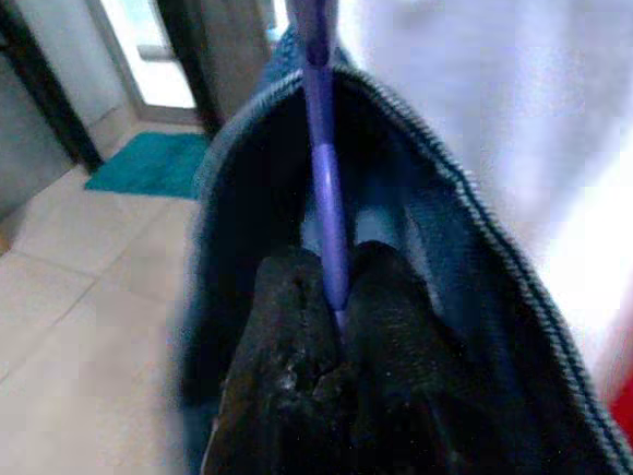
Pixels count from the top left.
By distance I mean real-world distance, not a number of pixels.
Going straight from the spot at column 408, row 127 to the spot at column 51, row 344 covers 112.8 centimeters.
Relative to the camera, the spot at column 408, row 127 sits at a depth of 8.3 centimeters.
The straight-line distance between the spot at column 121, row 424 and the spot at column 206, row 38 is 90.0 centimeters.
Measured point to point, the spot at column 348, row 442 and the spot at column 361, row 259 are 3.3 centimeters apart.
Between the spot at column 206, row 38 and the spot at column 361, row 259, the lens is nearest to the spot at column 361, row 259.
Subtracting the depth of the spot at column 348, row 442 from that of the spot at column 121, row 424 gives 77.6 centimeters.
